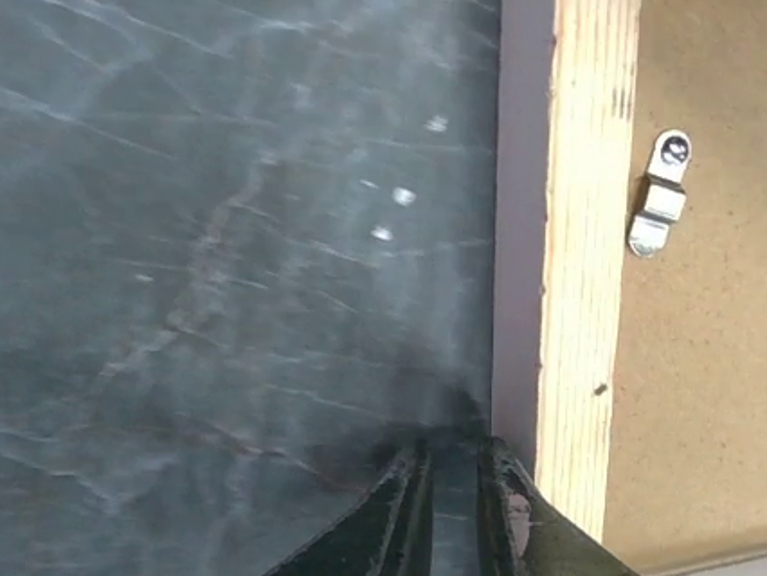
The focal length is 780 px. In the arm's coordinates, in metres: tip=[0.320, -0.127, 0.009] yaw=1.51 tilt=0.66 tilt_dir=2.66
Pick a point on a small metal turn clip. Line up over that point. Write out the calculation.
Small metal turn clip: at (663, 204)
Going straight down, the gripper lands at: (449, 454)
Error right in the image ≈ 0.041 m
Error up in the image ≈ 0.047 m
Image right, in the arm's axes = (cos(yaw), sin(yaw)) = (cos(1.51), sin(1.51)) = (0.061, 0.998)
Image up, in the arm's axes = (-sin(yaw), cos(yaw)) = (-0.998, 0.061)
Move = error right × image right + error up × image up = 0.041 × (0.061, 0.998) + 0.047 × (-0.998, 0.061) = (-0.044, 0.044) m
New position = tip + move = (0.320, -0.127) + (-0.044, 0.044) = (0.276, -0.083) m
Length of the move = √((-0.044)² + 0.044²) = 0.062 m
Lined up already (within 0.02 m)? 0.062 ≥ 0.02, so no
